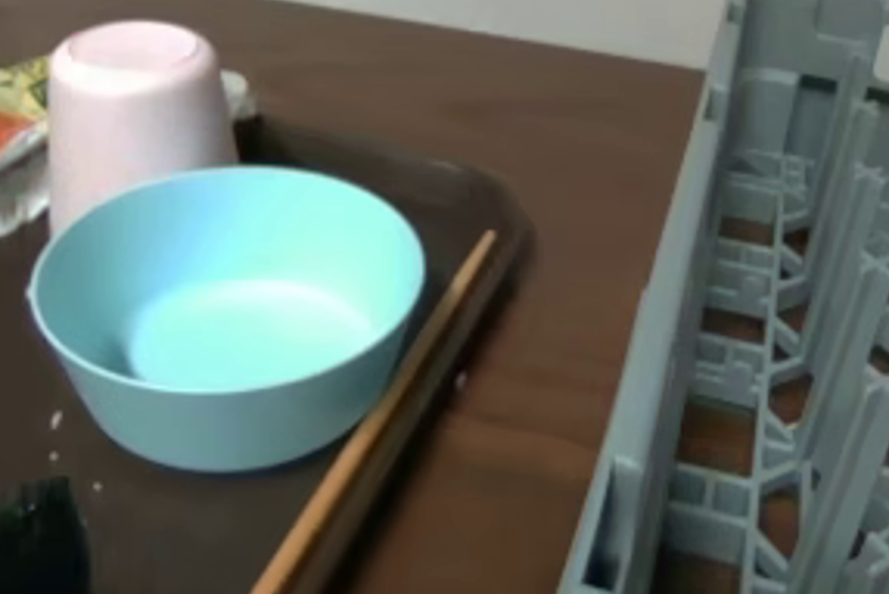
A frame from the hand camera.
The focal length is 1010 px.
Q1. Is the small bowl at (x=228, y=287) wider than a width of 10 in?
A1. No

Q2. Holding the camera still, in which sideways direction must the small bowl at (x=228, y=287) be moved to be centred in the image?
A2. Right

